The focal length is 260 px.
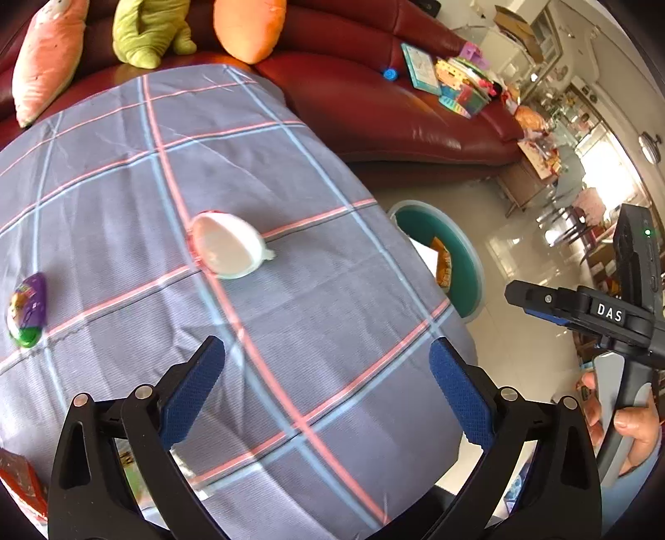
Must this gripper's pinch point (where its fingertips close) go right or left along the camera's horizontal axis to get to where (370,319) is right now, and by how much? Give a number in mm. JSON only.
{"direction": "right", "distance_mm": 41}

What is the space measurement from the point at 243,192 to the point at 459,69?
4.911 ft

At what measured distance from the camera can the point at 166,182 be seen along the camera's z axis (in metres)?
0.212

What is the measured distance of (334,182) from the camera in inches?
11.34

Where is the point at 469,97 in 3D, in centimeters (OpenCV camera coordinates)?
(81.2, -97.5, 102.3)

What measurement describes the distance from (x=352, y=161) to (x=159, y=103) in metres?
0.494

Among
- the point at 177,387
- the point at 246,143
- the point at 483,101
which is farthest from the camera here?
the point at 483,101

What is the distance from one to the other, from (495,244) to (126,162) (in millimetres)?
1704

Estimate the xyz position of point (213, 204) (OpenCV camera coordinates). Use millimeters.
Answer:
(-106, -63, 220)

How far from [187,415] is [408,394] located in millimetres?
194

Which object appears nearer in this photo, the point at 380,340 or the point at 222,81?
the point at 380,340

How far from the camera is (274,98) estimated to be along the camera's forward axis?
34.0 centimetres

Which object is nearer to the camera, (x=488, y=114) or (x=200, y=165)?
(x=200, y=165)

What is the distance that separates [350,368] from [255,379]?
7.7cm

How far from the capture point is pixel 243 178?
24.5 cm

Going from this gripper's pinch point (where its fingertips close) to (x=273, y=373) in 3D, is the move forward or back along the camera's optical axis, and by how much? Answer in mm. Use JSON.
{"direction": "forward", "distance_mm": 45}

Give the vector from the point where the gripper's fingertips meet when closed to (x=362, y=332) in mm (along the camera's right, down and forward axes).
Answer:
(32, 19, 86)

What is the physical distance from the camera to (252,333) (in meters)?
0.184

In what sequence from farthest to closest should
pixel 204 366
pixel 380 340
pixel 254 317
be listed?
pixel 380 340 > pixel 254 317 > pixel 204 366

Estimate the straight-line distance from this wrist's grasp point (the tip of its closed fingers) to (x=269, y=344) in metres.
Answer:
0.072

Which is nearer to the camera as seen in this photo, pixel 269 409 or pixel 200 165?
pixel 269 409

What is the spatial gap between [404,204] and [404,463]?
0.383 m

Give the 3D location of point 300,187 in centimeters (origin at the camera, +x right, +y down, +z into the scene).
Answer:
(-2.7, -9.0, 26.7)

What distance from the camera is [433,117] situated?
761 mm

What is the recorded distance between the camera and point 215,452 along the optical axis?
5.24 inches

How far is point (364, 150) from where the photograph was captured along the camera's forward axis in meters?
0.606

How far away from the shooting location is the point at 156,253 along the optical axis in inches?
7.12
